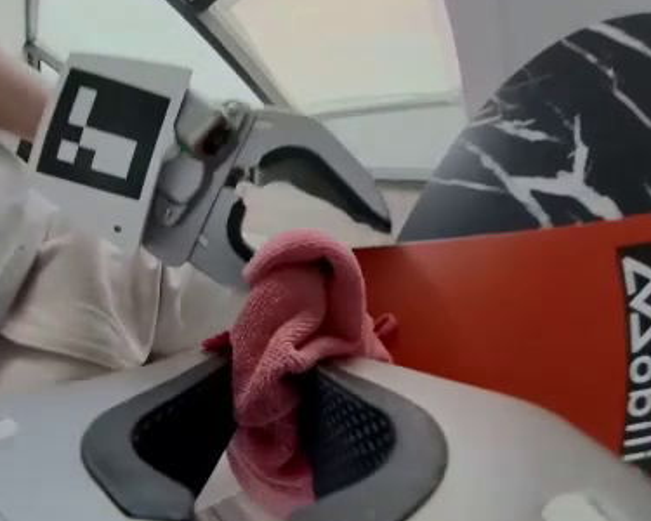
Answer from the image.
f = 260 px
Q: Could you work out the distance between the point at (375, 82) and the point at (434, 237), in cm?
A: 110.3 cm
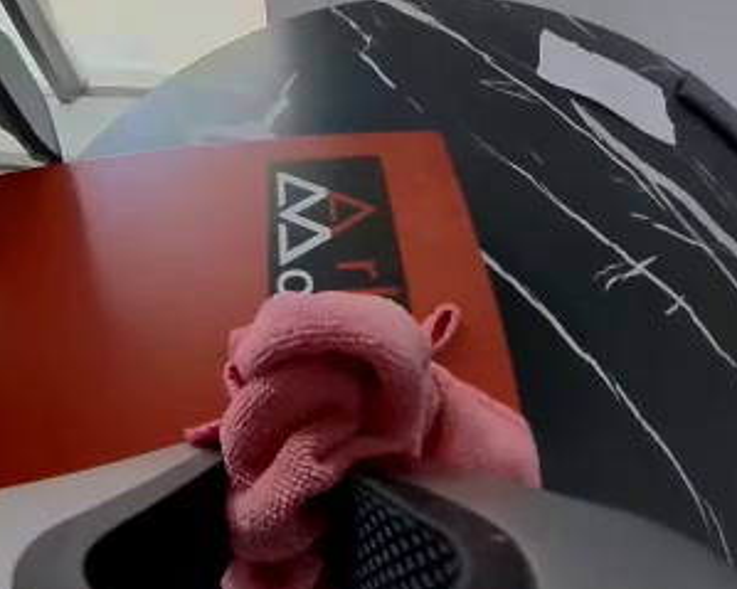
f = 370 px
Q: Could you work out the distance between the point at (52, 225) and the point at (242, 139), in cm?
A: 12.5 cm
